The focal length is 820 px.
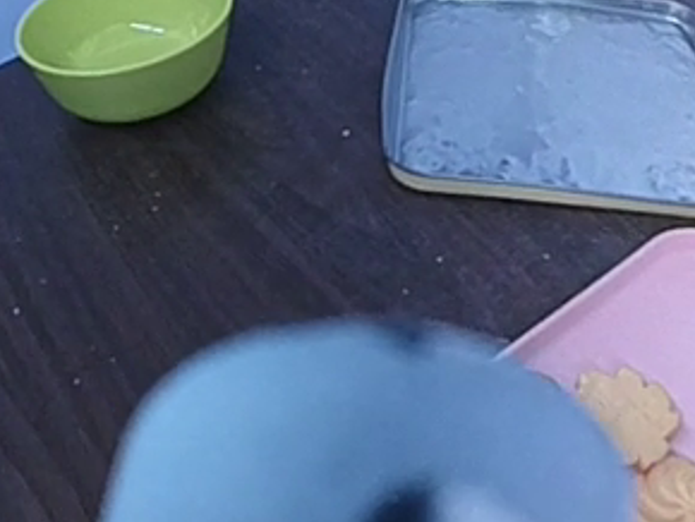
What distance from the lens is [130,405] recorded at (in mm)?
298

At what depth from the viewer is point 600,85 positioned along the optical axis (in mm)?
419

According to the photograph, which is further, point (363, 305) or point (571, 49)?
point (571, 49)

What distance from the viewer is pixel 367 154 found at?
389 mm

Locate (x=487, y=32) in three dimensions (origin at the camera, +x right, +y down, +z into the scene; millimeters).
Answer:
(80, -132, 451)

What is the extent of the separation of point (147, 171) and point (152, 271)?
0.066 m

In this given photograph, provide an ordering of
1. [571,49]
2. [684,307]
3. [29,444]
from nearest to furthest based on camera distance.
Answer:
1. [29,444]
2. [684,307]
3. [571,49]

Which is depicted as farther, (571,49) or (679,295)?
(571,49)

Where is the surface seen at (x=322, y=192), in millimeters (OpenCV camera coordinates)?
(-11, -31, 371)

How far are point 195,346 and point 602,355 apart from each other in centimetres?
16.0

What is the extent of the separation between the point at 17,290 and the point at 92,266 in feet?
0.115

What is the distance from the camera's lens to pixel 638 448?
10.40 inches

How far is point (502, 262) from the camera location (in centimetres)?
34.2

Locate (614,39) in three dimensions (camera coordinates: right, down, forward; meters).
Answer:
(0.156, -0.131, 0.448)

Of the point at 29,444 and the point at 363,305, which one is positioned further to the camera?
the point at 363,305

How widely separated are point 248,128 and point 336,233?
0.087 metres

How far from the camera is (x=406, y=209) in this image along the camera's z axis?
0.363m

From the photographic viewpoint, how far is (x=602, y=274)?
13.27 inches

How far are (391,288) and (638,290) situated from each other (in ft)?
0.340

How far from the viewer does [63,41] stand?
419mm

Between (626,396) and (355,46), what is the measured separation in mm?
259

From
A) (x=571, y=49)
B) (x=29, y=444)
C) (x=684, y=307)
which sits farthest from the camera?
(x=571, y=49)

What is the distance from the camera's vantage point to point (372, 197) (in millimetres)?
369
